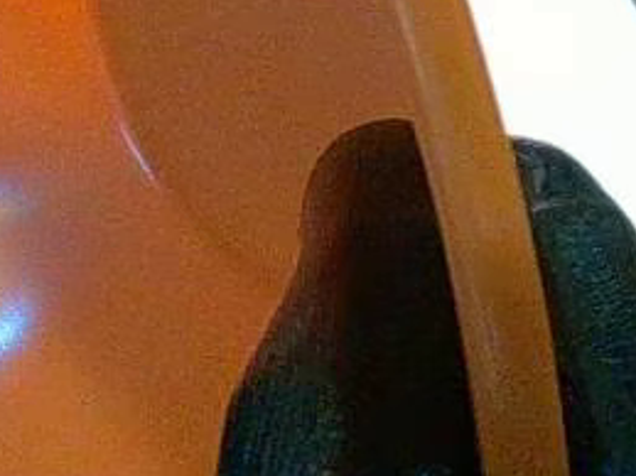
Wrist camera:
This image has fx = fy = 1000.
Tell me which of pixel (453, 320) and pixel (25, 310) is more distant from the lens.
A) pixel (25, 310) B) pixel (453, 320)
A
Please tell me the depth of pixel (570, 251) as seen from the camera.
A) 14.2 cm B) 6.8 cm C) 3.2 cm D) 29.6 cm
B
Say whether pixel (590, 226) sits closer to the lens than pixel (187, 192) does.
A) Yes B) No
A
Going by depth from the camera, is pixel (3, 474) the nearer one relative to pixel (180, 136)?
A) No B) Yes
A
